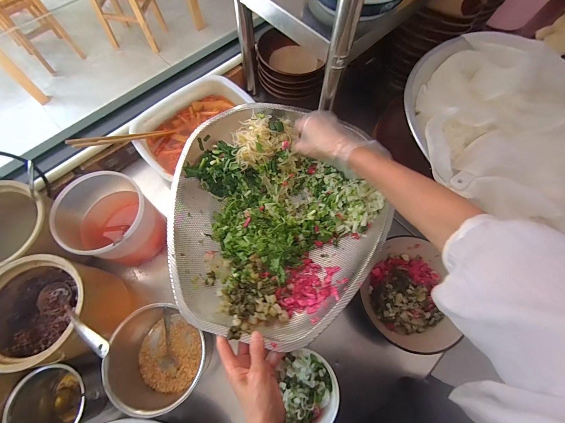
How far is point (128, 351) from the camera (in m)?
0.413
